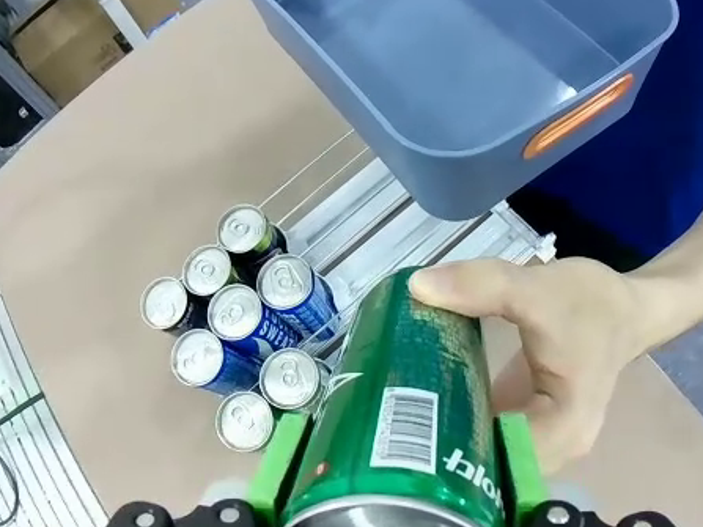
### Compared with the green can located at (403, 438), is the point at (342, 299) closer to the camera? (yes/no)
No.

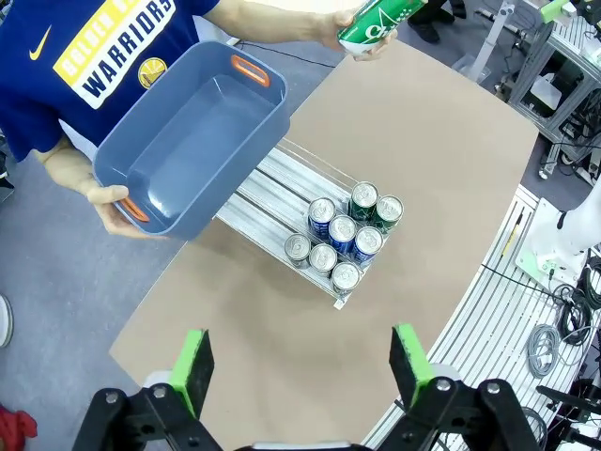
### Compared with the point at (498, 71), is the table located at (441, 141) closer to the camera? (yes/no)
Yes.

